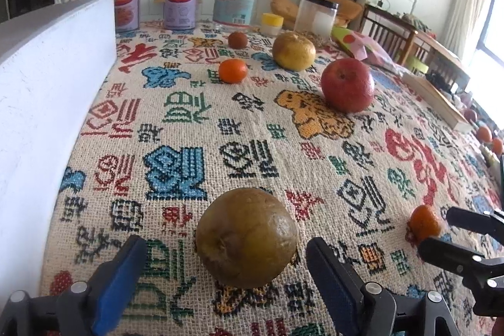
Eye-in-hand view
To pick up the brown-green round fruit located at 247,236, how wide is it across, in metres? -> roughly 0.046 m
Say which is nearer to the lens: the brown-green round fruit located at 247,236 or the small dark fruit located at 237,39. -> the brown-green round fruit
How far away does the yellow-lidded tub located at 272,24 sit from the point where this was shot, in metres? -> roughly 0.419 m
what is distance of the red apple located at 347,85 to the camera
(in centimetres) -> roughly 22.2 cm
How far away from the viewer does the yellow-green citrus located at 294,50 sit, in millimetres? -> roughly 286 mm
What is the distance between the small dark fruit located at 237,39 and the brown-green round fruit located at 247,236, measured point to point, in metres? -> roughly 0.343 m
